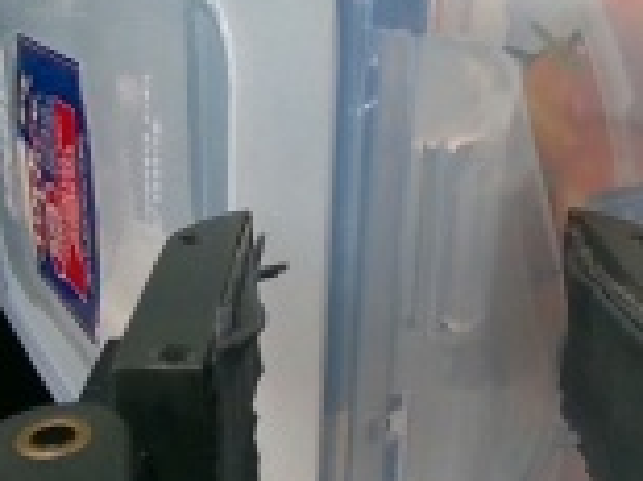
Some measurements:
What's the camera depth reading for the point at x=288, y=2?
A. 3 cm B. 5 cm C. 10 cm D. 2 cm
C

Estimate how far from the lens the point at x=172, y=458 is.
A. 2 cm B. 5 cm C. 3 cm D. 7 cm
D

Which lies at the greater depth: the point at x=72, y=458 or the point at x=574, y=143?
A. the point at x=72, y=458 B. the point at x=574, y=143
B

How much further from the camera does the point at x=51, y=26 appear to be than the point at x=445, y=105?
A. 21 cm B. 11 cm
B

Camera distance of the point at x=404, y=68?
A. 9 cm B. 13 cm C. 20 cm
A

